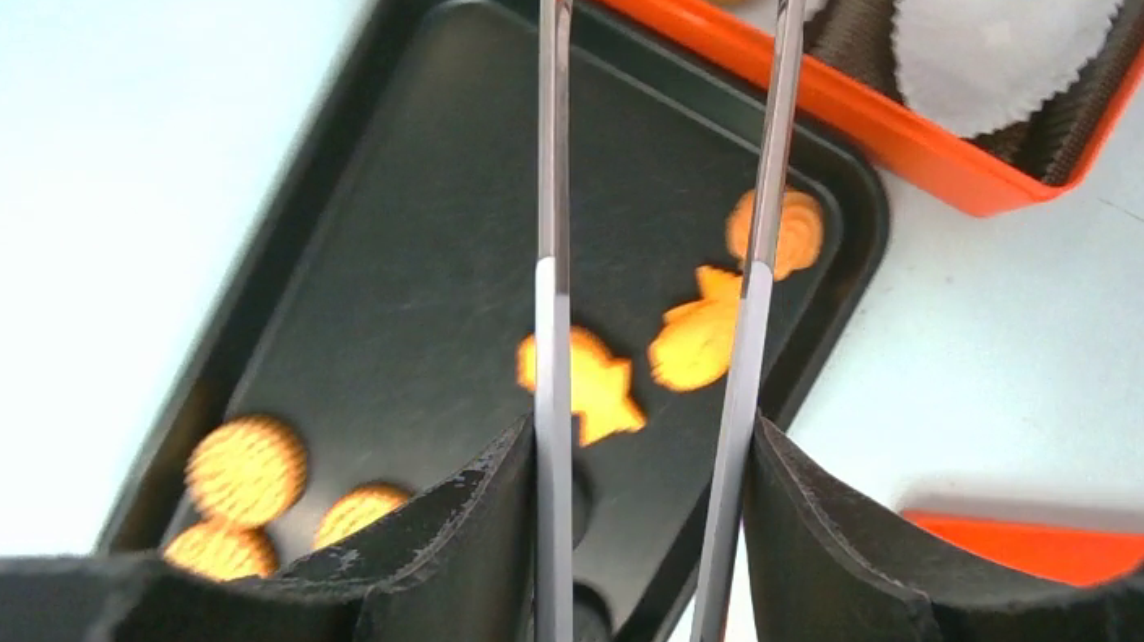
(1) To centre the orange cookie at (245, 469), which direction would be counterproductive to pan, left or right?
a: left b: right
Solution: b
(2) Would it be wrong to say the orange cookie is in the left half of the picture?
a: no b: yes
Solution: a
